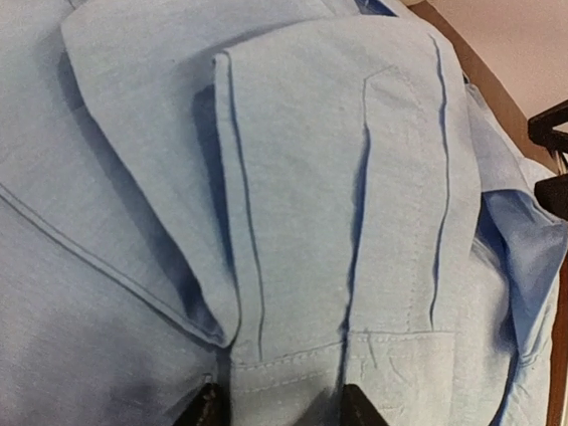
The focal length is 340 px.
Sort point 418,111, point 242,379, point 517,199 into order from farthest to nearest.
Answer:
point 517,199, point 418,111, point 242,379

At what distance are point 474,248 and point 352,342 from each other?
11.1 centimetres

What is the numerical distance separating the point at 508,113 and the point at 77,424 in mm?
471

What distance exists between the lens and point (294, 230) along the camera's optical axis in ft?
0.319

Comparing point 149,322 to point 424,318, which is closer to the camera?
point 149,322

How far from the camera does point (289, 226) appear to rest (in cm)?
9.6

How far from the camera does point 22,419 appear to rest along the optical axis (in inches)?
2.31

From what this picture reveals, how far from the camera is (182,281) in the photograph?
0.088 meters

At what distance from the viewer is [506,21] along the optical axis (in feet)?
1.218

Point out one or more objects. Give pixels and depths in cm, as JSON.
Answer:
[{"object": "folded sleeve cuff", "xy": [340, 361], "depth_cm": 9.7}]

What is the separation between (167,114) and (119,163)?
0.77 inches

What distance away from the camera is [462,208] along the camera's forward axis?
13.3 centimetres

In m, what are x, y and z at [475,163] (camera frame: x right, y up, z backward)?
(0.090, 0.024, -0.142)

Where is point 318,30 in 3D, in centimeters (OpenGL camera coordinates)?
(1.3, 6.7, -11.2)

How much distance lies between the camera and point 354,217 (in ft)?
0.365

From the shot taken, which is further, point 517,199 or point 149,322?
point 517,199

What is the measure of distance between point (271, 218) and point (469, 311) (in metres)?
0.118

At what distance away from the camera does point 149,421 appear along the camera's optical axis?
7.5 centimetres
